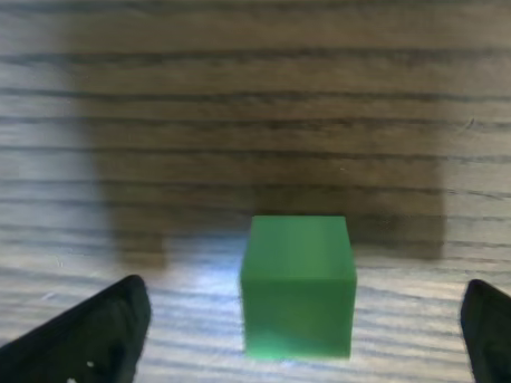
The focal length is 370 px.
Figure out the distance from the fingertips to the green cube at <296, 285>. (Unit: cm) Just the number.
2.0
